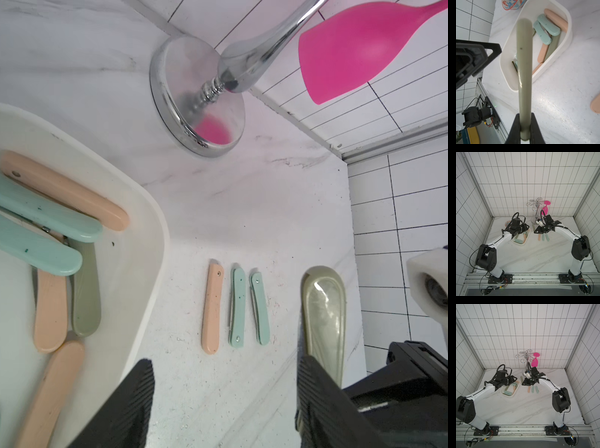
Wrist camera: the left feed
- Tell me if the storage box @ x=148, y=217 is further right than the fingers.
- No
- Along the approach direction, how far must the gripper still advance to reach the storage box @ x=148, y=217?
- The storage box @ x=148, y=217: 13.2 centimeters.
